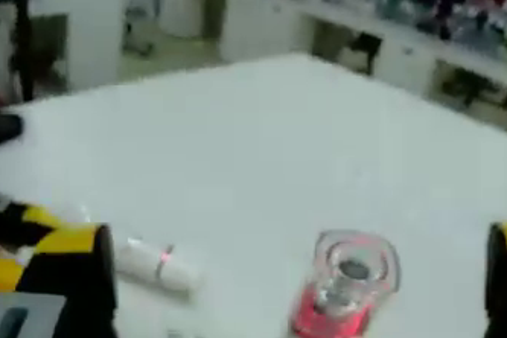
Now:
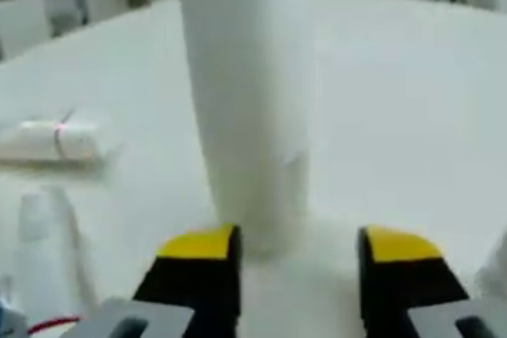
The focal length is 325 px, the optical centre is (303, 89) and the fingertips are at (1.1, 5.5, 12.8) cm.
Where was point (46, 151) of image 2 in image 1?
[147, 273]
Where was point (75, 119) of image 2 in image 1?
[178, 253]
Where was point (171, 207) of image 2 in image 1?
out of view
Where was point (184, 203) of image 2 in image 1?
out of view
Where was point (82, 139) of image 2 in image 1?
[183, 277]
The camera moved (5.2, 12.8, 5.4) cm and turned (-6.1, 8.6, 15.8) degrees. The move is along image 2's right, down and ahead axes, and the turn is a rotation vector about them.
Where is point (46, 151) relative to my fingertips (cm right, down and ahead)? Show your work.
Same point in image 1: (147, 273)
Lens distortion: too large to triangulate
Depth by eye: about 16.9 cm
Right of the camera: about -17.7 cm
Down from the camera: about 4.3 cm
From the fingertips = (right, down, depth) - fingertips = (-17.7, 4.3, 16.9) - (1.1, 5.5, 12.8) = (-18.8, -1.2, 4.1) cm
Between the fingers? no
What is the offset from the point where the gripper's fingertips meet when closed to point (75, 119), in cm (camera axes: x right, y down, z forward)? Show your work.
Same point in image 1: (178, 253)
Lens distortion: too large to triangulate
Depth by eye: about 18.7 cm
Right of the camera: about -16.0 cm
Down from the camera: about 2.1 cm
From the fingertips = (right, down, depth) - fingertips = (-16.0, 2.1, 18.7) - (1.1, 5.5, 12.8) = (-17.1, -3.4, 5.9) cm
Between the fingers? no
